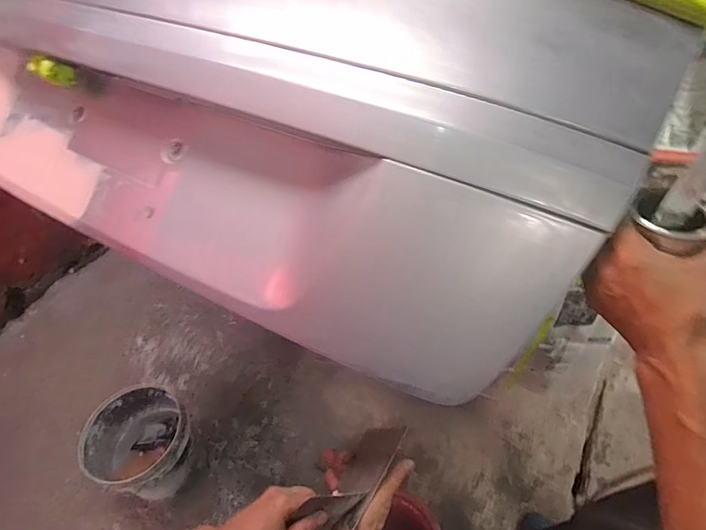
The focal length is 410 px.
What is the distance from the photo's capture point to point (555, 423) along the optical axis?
151.0 cm

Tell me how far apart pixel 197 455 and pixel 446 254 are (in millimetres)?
1324

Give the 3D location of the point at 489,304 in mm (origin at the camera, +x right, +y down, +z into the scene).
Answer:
(129, 38, 392)

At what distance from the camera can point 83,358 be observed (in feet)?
5.52

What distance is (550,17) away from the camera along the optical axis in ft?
1.17

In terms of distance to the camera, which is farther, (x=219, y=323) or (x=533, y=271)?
(x=219, y=323)

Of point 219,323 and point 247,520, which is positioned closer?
point 247,520

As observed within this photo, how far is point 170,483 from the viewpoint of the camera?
1325 millimetres

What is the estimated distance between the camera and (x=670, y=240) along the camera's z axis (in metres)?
0.36

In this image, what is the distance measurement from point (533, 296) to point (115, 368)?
1.76 metres

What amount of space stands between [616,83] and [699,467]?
0.31 metres

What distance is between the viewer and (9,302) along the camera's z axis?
2021 millimetres

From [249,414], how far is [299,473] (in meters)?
0.29

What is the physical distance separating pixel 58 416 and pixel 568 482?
190.4cm

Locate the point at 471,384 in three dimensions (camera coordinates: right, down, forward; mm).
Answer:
(117, 118, 408)

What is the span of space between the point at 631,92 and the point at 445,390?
1.019 feet

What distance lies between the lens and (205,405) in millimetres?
1574

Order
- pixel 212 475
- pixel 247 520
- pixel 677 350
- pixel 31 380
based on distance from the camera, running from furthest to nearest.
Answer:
pixel 31 380
pixel 212 475
pixel 247 520
pixel 677 350

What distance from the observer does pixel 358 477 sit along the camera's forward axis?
1.906 feet

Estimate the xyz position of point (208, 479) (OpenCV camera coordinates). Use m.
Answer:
(-0.475, 0.707, 1.362)

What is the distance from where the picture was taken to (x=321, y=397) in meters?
1.60

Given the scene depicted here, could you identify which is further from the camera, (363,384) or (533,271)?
(363,384)

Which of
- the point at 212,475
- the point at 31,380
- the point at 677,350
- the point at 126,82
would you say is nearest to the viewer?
the point at 677,350
